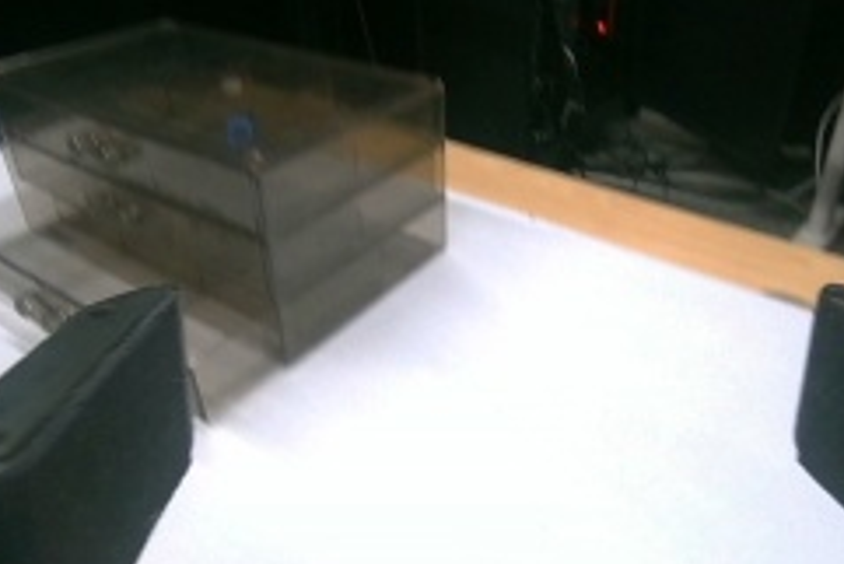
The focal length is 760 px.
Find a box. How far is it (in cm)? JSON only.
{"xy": [211, 176], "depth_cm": 34.1}
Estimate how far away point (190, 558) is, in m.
0.28
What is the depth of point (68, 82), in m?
0.46
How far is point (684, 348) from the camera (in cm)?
38.0
